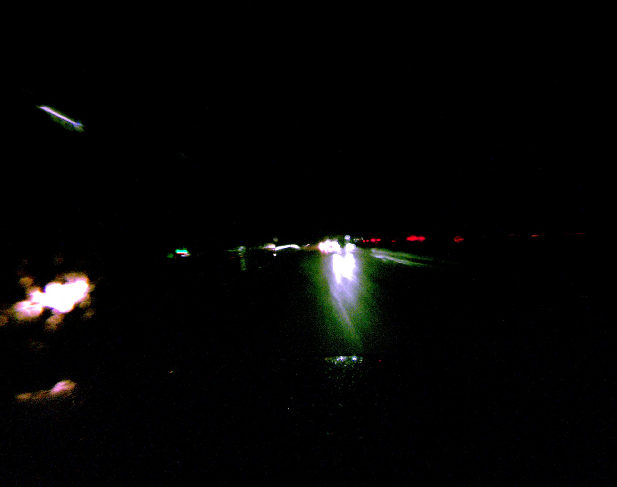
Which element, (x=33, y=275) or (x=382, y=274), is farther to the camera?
(x=382, y=274)

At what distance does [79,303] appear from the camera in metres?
3.17

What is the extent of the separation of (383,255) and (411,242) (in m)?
2.84

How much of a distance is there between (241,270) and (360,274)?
571 centimetres

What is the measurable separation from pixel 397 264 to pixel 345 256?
9683mm

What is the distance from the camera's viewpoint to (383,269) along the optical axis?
1264 cm

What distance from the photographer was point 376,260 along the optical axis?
1844cm

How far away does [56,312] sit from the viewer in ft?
9.81

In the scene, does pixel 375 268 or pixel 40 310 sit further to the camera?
pixel 375 268

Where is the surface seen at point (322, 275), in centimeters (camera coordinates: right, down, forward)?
(64, 149, 1081)

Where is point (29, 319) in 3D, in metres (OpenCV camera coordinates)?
(-3.92, 1.03, 3.03)

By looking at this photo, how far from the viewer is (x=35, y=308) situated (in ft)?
9.71

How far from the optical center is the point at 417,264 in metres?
14.0

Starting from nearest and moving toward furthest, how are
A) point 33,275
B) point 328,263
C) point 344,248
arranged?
1. point 33,275
2. point 328,263
3. point 344,248

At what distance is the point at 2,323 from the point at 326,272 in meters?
10.4

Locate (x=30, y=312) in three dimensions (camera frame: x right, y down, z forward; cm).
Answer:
(-404, 96, 313)

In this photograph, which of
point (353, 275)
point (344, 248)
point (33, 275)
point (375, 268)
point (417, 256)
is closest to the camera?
point (33, 275)

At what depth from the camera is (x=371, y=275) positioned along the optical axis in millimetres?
10719

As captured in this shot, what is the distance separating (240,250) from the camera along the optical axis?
957 centimetres

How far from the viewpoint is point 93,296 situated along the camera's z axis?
319cm

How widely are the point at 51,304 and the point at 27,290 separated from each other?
584 mm

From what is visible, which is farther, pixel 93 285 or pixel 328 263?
pixel 328 263

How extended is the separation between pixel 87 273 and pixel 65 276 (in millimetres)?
217
